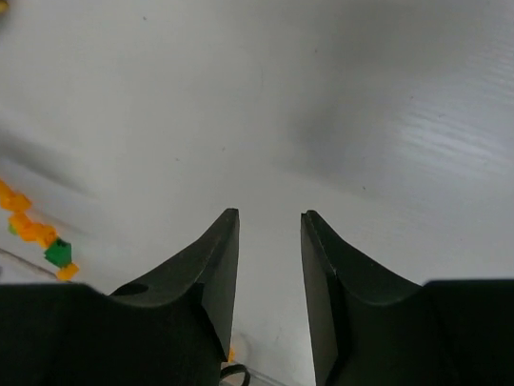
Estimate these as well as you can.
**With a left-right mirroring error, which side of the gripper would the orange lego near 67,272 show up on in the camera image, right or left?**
right

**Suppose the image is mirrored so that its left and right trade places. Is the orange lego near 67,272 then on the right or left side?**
right

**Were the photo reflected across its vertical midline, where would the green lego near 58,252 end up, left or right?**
right

